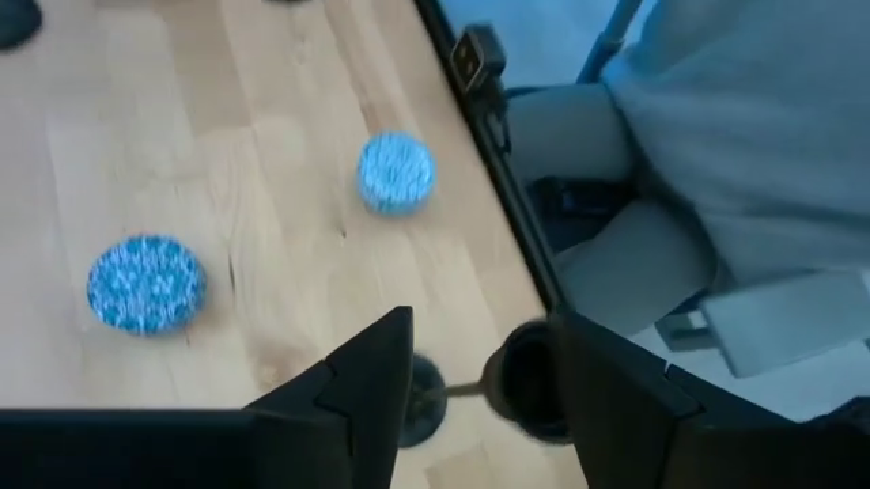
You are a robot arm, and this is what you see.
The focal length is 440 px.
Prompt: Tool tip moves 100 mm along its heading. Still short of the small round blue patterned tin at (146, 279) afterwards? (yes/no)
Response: yes

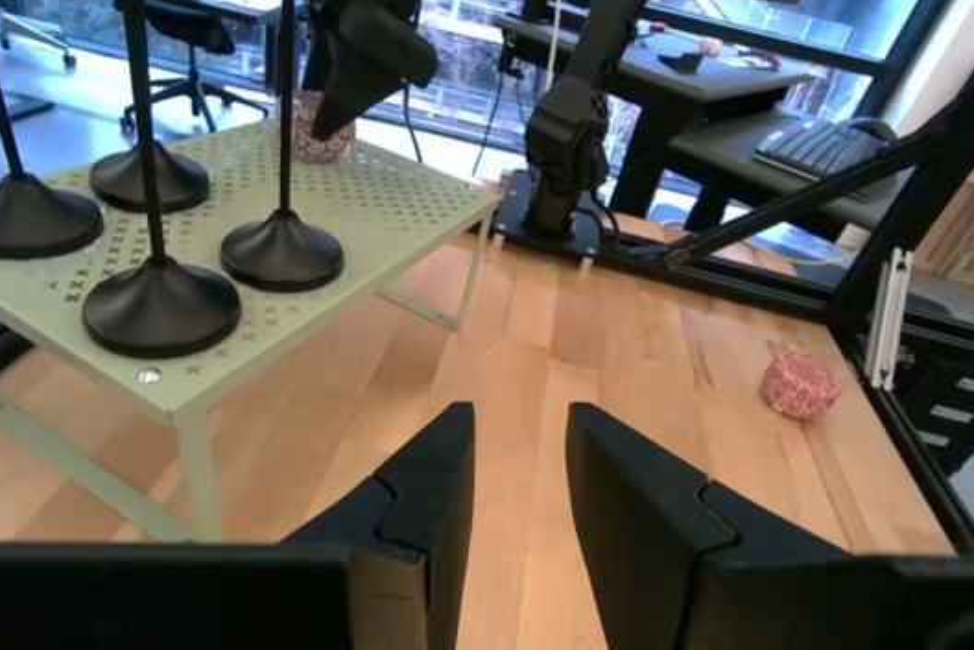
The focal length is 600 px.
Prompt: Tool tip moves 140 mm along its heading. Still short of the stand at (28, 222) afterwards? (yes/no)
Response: yes

